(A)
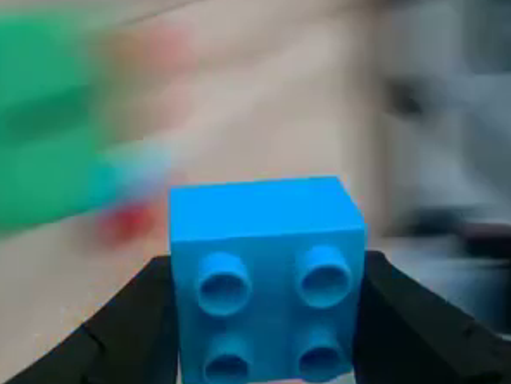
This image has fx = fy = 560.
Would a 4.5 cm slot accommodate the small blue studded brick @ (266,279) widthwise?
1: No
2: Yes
2
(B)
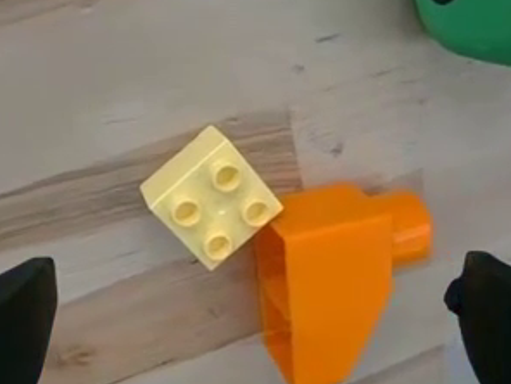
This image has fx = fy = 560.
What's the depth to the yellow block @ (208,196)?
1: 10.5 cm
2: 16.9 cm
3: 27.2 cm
2
